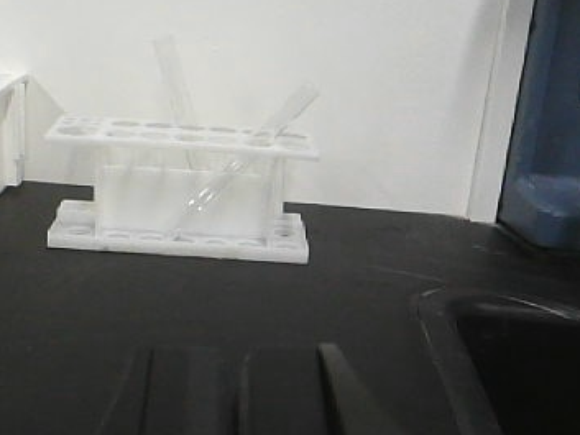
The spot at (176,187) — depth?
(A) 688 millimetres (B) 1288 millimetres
(A) 688 millimetres
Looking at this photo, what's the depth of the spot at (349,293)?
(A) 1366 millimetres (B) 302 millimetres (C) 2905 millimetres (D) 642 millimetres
(D) 642 millimetres
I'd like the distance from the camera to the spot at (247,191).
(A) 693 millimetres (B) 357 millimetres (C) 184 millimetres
(A) 693 millimetres
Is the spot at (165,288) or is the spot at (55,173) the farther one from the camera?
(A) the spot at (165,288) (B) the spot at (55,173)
(B) the spot at (55,173)
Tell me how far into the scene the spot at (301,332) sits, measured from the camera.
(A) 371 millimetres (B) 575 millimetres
(B) 575 millimetres
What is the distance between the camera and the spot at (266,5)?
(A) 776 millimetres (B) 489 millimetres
(A) 776 millimetres
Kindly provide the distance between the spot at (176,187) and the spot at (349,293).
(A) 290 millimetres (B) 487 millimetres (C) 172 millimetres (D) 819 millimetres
(C) 172 millimetres
